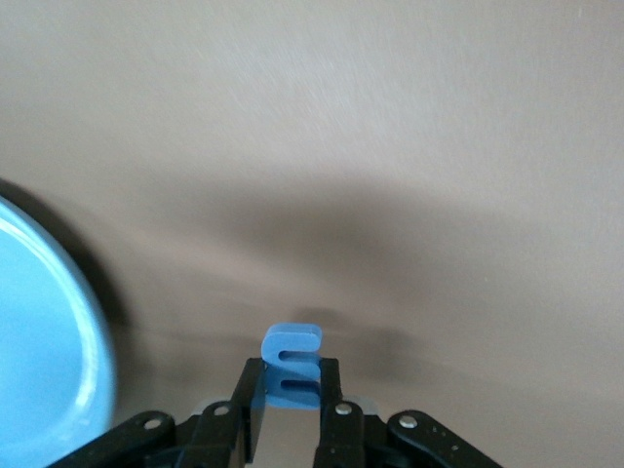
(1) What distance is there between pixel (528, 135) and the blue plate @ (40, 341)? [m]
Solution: roughly 0.267 meters
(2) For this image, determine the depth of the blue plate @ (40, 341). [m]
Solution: roughly 0.199 meters
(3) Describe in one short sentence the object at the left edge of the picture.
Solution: It is a round, shiny light blue object, like a plate or bowl, partly out of view.
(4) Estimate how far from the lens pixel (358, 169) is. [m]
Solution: roughly 0.180 meters
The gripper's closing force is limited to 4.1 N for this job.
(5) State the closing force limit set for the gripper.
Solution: 4.1 N
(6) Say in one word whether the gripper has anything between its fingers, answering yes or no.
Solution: Yes
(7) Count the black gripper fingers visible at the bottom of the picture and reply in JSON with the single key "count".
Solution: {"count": 2}
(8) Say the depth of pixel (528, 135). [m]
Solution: roughly 0.173 meters
